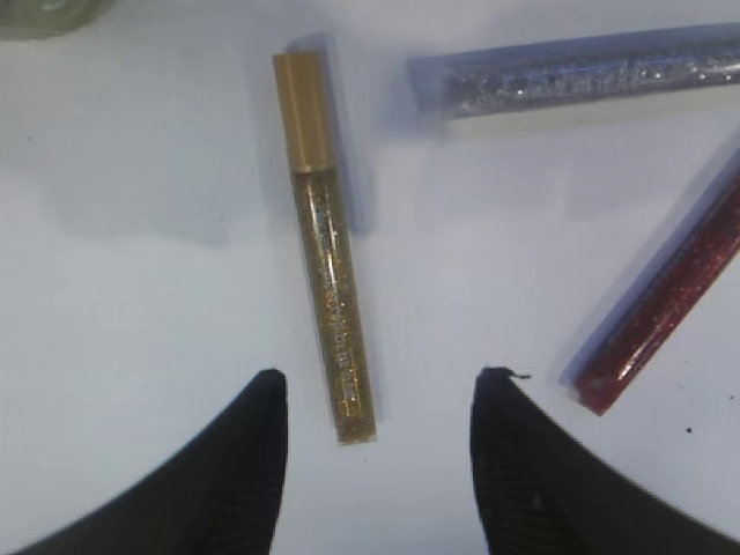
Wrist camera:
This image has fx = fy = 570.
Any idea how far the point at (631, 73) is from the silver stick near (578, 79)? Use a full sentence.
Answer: Measured in 3D, the distance from the point at (631, 73) to the silver stick near (578, 79) is 16mm.
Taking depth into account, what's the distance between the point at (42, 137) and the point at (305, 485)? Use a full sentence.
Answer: The point at (305, 485) lies at a distance from the point at (42, 137) of about 146mm.
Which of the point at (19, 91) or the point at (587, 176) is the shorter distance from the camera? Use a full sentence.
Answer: Measured from the camera, the closer of the point at (19, 91) and the point at (587, 176) is the point at (19, 91).
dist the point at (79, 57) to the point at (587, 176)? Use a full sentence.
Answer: The Euclidean distance from the point at (79, 57) to the point at (587, 176) measures 154mm.
